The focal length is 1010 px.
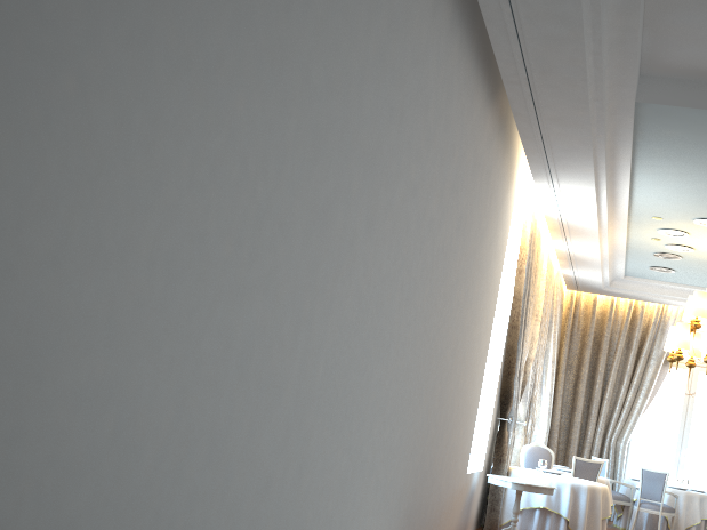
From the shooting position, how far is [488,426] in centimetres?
1249

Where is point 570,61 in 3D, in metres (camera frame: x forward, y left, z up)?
(7.36, -1.58, 1.48)

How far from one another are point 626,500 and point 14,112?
15601 mm

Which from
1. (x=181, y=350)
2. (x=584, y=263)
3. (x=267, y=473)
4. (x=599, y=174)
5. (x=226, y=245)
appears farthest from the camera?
(x=584, y=263)

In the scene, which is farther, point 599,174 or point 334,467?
point 599,174

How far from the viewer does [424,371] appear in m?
7.90

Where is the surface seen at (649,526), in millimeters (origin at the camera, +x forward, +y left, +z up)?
(16241, -4856, -4284)

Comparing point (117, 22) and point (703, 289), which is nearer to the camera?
point (117, 22)

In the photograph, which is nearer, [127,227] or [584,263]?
[127,227]

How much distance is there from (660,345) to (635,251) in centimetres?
359

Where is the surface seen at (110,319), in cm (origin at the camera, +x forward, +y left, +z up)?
(309, 73, -16)

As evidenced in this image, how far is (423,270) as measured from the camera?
23.9 feet

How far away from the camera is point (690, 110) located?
340 inches

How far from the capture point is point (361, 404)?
20.2 ft

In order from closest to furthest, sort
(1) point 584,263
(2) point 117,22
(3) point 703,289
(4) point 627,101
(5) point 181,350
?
(2) point 117,22 → (5) point 181,350 → (4) point 627,101 → (1) point 584,263 → (3) point 703,289

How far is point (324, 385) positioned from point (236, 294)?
4.81ft

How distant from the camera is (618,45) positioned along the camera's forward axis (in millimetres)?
7414

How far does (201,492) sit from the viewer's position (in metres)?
3.96

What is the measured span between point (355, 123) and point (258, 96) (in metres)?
1.31

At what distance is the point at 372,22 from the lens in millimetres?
5230

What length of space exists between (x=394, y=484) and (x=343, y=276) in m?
2.62

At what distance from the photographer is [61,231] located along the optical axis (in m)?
2.78

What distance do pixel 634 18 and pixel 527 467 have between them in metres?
8.62
